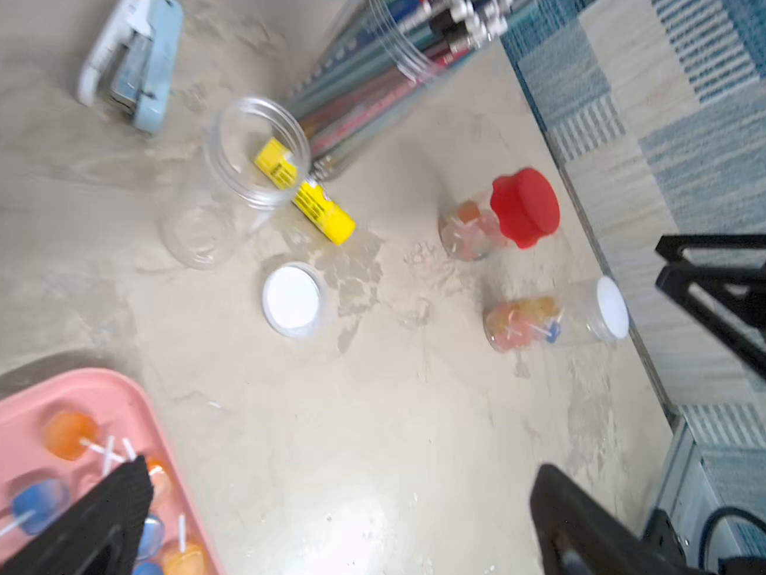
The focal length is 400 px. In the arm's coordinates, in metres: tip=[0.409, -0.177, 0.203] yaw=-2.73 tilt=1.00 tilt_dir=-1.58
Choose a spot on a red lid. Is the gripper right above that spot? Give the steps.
Red lid: at (522, 202)
Spot straight below the gripper: (178, 461)
Error right in the picture ≈ 0.246 m
Error up in the picture ≈ 0.197 m
Picture right, in the arm's axes = (cos(yaw), sin(yaw)) = (cos(-2.73), sin(-2.73)) = (-0.916, -0.400)
Picture up, in the arm's axes = (-sin(yaw), cos(yaw)) = (0.400, -0.916)
Move = error right × picture right + error up × picture up = 0.246 × (-0.916, -0.400) + 0.197 × (0.400, -0.916) = (-0.147, -0.279) m
Goal = tip + move = (0.409, -0.177) + (-0.147, -0.279) = (0.262, -0.456) m
Length of the move = √((-0.147)² + (-0.279)²) = 0.315 m
Lined up (within 0.02 m)? 0.315 ≥ 0.02, so no
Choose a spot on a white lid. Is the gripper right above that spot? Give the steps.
White lid: at (613, 305)
Spot straight below the gripper: (178, 461)
Error right in the picture ≈ 0.332 m
Error up in the picture ≈ 0.116 m
Picture right, in the arm's axes = (cos(yaw), sin(yaw)) = (cos(-2.73), sin(-2.73)) = (-0.916, -0.400)
Picture up, in the arm's axes = (-sin(yaw), cos(yaw)) = (0.400, -0.916)
Move = error right × picture right + error up × picture up = 0.332 × (-0.916, -0.400) + 0.116 × (0.400, -0.916) = (-0.258, -0.239) m
Goal = tip + move = (0.409, -0.177) + (-0.258, -0.239) = (0.151, -0.416) m
Length of the move = √((-0.258)² + (-0.239)²) = 0.352 m
Lined up (within 0.02 m)? 0.352 ≥ 0.02, so no
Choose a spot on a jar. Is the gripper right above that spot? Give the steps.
Jar: at (225, 199)
Spot straight below the gripper: (178, 461)
Error right in the picture ≈ -0.016 m (measured parallel to the ground, though from here the point appears right of the landing spot)
Error up in the picture ≈ 0.114 m
Picture right, in the arm's axes = (cos(yaw), sin(yaw)) = (cos(-2.73), sin(-2.73)) = (-0.916, -0.400)
Picture up, in the arm's axes = (-sin(yaw), cos(yaw)) = (0.400, -0.916)
Move = error right × picture right + error up × picture up = -0.016 × (-0.916, -0.400) + 0.114 × (0.400, -0.916) = (0.060, -0.098) m
Goal = tip + move = (0.409, -0.177) + (0.060, -0.098) = (0.469, -0.275) m
Length of the move = √(0.060² + (-0.098)²) = 0.115 m
Lined up (within 0.02 m)? 0.115 ≥ 0.02, so no
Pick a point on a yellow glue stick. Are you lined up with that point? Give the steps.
Yellow glue stick: at (323, 211)
Spot straight below the gripper: (178, 461)
Error right in the picture ≈ 0.081 m
Error up in the picture ≈ 0.174 m
Picture right, in the arm's axes = (cos(yaw), sin(yaw)) = (cos(-2.73), sin(-2.73)) = (-0.916, -0.400)
Picture up, in the arm's axes = (-sin(yaw), cos(yaw)) = (0.400, -0.916)
Move = error right × picture right + error up × picture up = 0.081 × (-0.916, -0.400) + 0.174 × (0.400, -0.916) = (-0.005, -0.192) m
Goal = tip + move = (0.409, -0.177) + (-0.005, -0.192) = (0.404, -0.369) m
Length of the move = √((-0.005)² + (-0.192)²) = 0.192 m
Lined up (within 0.02 m)? 0.192 ≥ 0.02, so no
